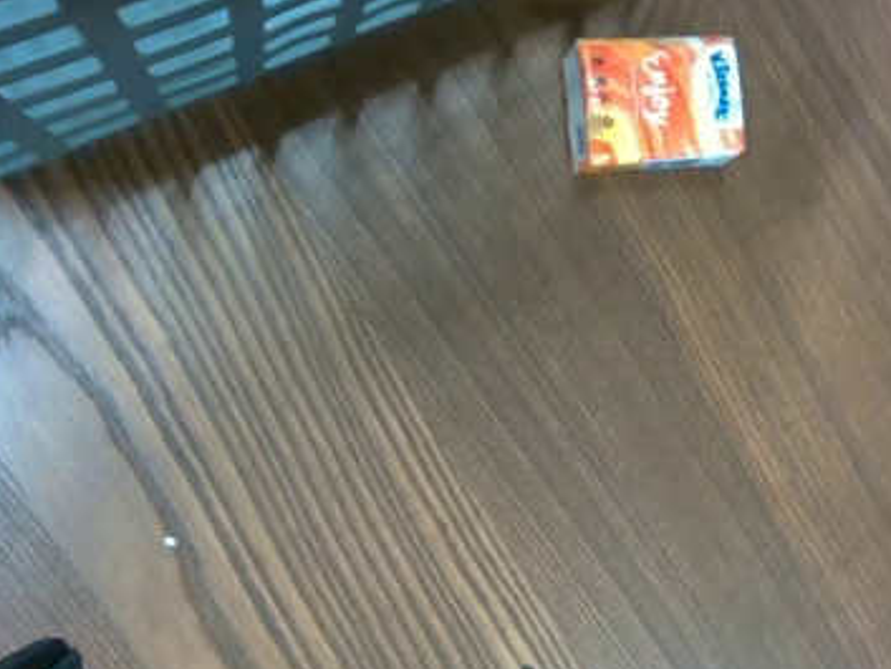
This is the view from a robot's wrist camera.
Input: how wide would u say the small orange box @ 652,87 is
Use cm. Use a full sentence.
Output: The small orange box @ 652,87 is roughly 5.3 centimeters across.
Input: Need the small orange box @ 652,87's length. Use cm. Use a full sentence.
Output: The estimate for the length of the small orange box @ 652,87 is 7.6 centimeters.
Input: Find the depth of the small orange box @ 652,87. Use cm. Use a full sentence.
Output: The distance from the camera to the small orange box @ 652,87 comes out to 34.5 centimeters.
